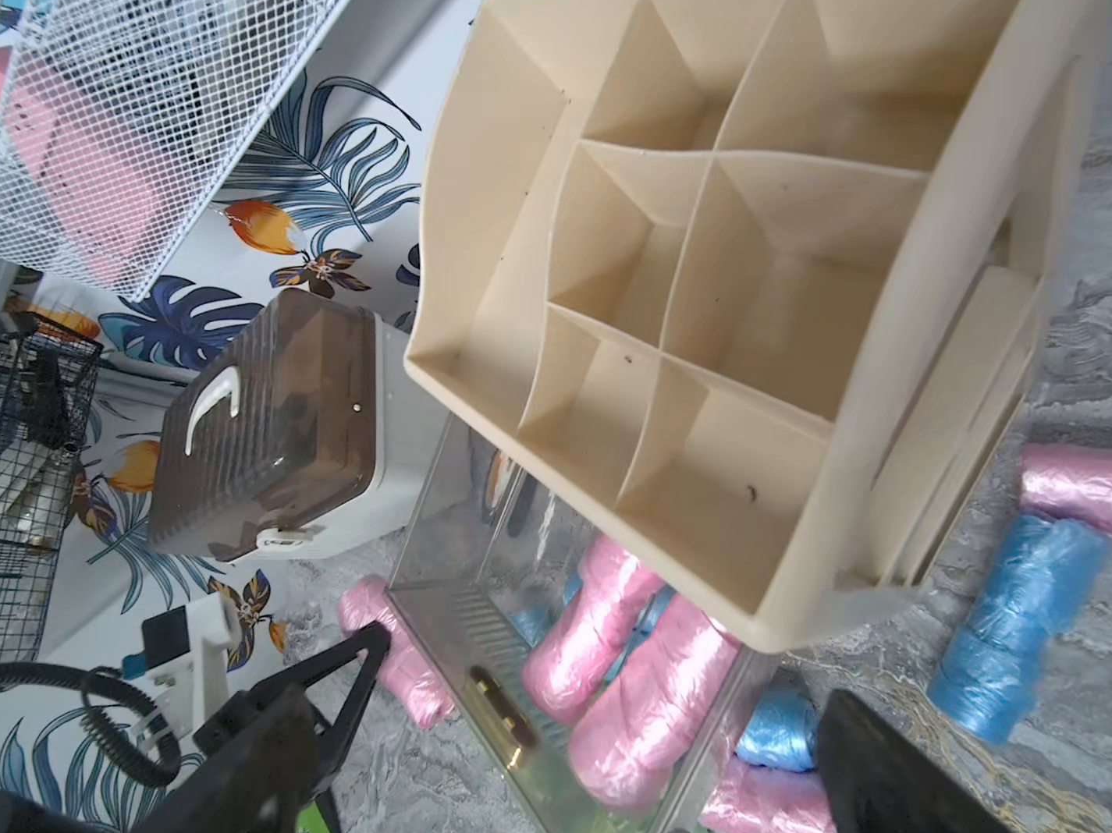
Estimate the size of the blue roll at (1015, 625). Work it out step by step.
Actual size: about 11.0 cm
Endpoints: (965, 729), (1068, 519)
Size in the image = sqrt((1068 - 965)^2 + (729 - 519)^2) = 234 px
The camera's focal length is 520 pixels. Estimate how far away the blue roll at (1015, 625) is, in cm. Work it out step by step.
Distance = focal length * actual size / size in the image = 520 * 11.0 / 234 = 24.4 cm
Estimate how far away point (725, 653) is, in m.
0.190
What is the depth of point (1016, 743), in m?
0.282
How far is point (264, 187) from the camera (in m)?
0.551
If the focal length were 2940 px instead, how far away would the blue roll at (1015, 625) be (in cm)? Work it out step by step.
Distance = focal length * actual size / size in the image = 2940 * 11.0 / 234 = 138.2 cm
